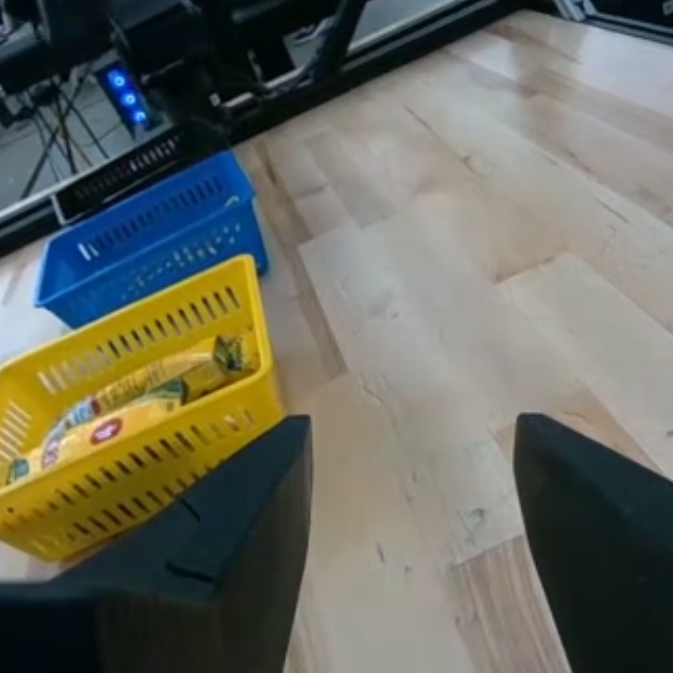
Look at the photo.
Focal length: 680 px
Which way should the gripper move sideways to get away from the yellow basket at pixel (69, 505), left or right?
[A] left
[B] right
[B]

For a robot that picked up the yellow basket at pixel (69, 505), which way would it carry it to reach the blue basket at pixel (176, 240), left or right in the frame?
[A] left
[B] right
[B]

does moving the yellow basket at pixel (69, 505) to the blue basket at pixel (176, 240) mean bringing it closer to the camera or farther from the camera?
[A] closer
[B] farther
[B]

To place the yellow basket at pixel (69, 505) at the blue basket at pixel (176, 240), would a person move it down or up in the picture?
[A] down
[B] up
[B]

